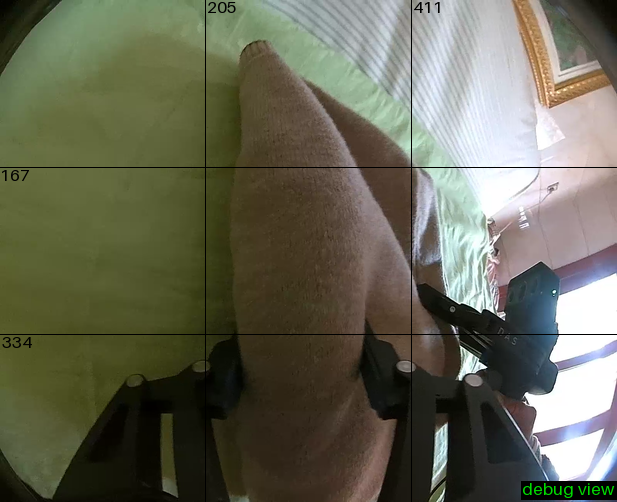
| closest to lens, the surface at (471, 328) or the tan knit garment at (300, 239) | The tan knit garment at (300, 239) |
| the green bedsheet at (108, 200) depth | 78mm |
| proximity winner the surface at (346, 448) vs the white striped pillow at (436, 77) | The surface at (346, 448) |
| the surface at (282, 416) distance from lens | 74mm |
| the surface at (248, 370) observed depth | 82mm |
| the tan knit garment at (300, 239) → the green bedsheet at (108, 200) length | 89mm |
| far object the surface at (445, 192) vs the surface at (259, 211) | The surface at (445, 192) |
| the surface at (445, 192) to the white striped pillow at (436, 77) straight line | 218mm |
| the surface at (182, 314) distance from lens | 94mm |
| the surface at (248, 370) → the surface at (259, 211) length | 61mm |
